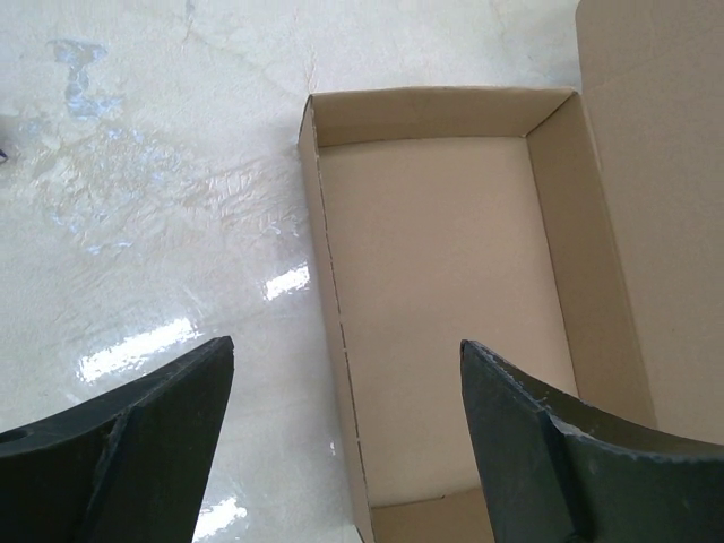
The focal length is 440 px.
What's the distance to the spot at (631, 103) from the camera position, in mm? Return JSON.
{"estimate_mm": 262}
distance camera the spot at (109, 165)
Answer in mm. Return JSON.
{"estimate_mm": 282}
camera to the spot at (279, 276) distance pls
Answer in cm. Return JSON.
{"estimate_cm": 29.4}
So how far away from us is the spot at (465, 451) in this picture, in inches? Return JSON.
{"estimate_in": 11.9}
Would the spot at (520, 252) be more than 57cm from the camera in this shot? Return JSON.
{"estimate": false}
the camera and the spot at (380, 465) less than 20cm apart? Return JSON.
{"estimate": false}
